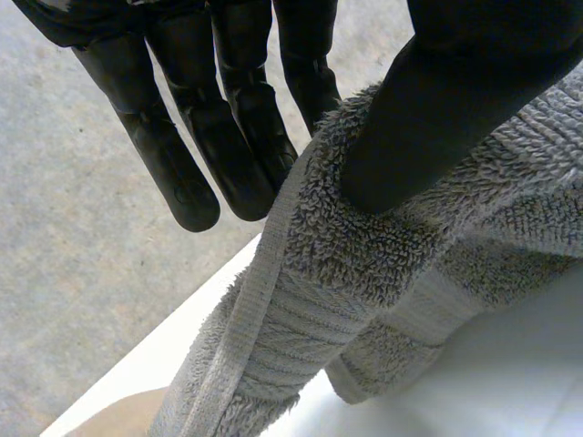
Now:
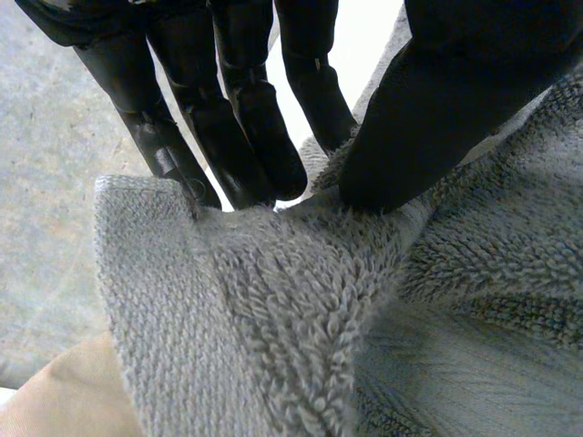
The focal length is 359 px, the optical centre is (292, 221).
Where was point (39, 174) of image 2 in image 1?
[70, 226]
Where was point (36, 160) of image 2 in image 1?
[73, 213]
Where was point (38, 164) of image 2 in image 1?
[73, 216]
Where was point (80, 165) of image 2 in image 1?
[109, 228]
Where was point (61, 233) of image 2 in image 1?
[62, 285]
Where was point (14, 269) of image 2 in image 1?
[0, 306]
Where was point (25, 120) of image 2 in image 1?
[81, 176]
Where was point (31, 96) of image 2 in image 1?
[96, 159]
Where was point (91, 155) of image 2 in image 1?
[123, 222]
